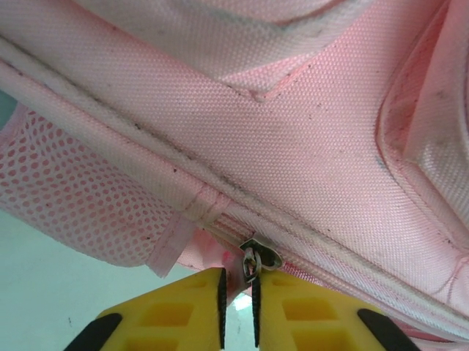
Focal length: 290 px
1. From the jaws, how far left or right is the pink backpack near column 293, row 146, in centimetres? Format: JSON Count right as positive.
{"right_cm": 1.5}
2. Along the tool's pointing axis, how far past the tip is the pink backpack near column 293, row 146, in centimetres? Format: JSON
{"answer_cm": 0.9}
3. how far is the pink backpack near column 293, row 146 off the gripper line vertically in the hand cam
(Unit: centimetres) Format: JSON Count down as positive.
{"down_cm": -4.3}
